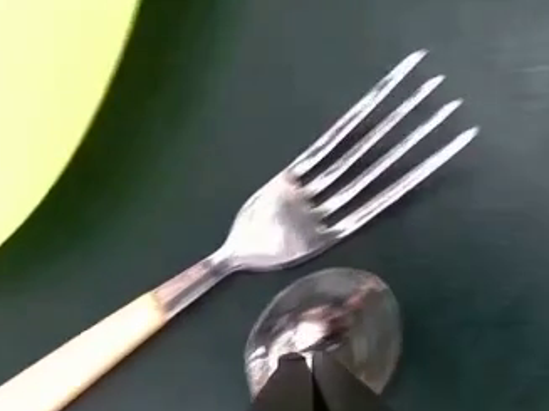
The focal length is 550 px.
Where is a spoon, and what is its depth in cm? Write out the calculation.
Position in the image: (329, 316)
Edges: (251, 334), (401, 330)
Span in the image = √((401 - 251)² + (334 - 330)²) = 150 px
Actual span ≈ 4.1 cm
Distance = focal length × actual span / span in the image = 550 × 4.1 / 150 = 15.0 cm
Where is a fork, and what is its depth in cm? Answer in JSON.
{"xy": [287, 227], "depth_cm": 14.4}
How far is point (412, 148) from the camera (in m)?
0.136
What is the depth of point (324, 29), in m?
0.143
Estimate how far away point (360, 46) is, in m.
0.140
